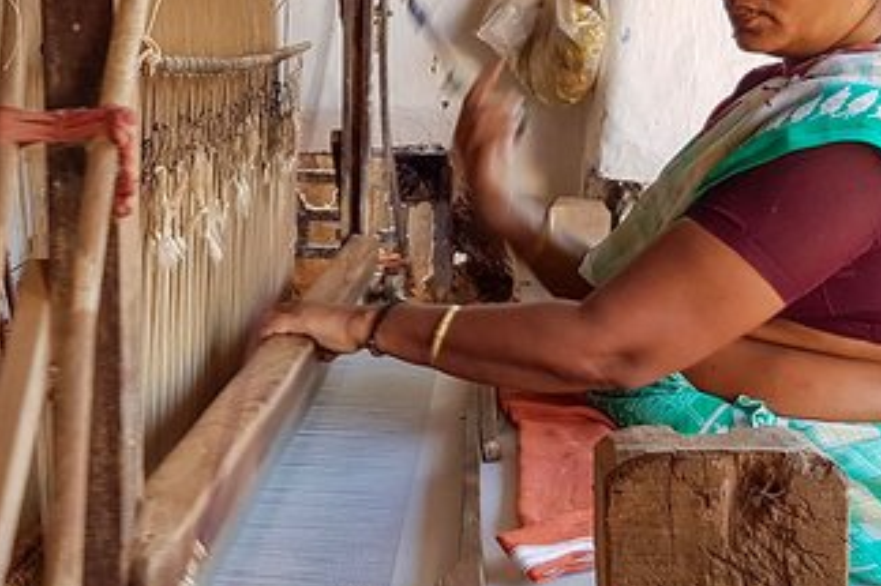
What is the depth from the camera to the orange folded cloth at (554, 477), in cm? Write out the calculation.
Opposite edges: (551, 398), (548, 581)
Real size across the view ≈ 21.7 cm
Size in the image = √((551 - 548)² + (581 - 398)²) = 183 px
Focal length ≈ 1380 px
Distance from the camera = focal length × real size / size in the image = 1380 × 21.7 / 183 = 163.6 cm
